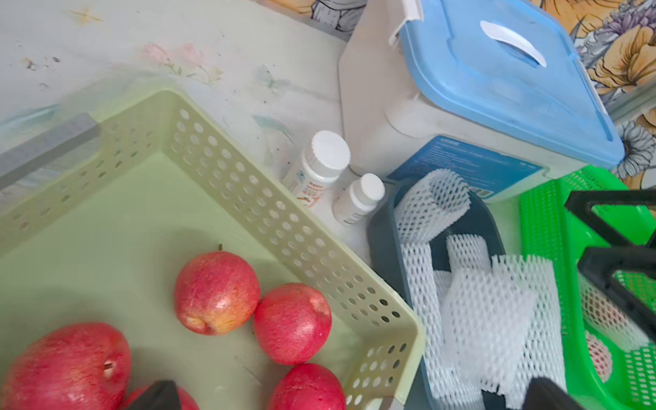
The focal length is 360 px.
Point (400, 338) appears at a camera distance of 309 millimeters.
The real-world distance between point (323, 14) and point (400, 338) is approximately 478 millimeters.
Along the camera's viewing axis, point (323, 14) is 571 millimeters out.
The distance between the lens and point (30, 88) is 333 millimeters.
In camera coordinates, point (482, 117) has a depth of 310 millimeters.
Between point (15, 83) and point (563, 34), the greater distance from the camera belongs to point (563, 34).
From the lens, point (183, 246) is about 327 millimeters away.
